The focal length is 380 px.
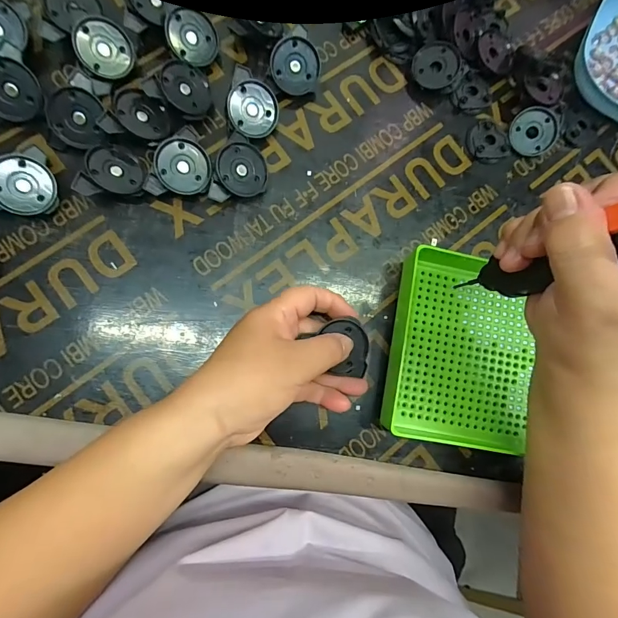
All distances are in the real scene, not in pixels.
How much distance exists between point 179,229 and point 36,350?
0.143 m

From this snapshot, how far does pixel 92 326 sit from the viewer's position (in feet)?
0.971

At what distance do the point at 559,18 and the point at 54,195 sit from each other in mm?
513

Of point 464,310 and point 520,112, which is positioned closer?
point 464,310

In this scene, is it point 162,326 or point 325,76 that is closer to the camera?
point 162,326

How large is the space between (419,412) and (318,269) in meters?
0.145

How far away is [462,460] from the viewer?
322 millimetres

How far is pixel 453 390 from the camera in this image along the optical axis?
31.6cm

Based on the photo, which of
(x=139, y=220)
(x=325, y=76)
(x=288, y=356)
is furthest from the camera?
(x=325, y=76)

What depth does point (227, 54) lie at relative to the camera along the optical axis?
336mm

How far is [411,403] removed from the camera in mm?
310

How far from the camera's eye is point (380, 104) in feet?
1.162

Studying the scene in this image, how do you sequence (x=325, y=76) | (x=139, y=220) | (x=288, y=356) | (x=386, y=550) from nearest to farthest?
1. (x=288, y=356)
2. (x=386, y=550)
3. (x=139, y=220)
4. (x=325, y=76)

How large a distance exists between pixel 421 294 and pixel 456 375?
0.073 metres

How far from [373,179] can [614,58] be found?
29.5cm

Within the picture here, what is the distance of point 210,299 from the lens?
0.310 m

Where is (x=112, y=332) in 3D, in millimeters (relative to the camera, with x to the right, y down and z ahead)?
(-154, 18, 297)

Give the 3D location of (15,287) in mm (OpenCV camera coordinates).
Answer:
(-227, -17, 293)

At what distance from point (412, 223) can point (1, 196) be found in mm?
326

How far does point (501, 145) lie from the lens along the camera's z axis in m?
0.358

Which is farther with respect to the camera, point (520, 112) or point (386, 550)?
point (520, 112)

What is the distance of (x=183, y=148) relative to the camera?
0.301 metres

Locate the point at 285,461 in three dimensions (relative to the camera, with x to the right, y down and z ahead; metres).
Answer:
(-0.018, 0.118, 0.293)
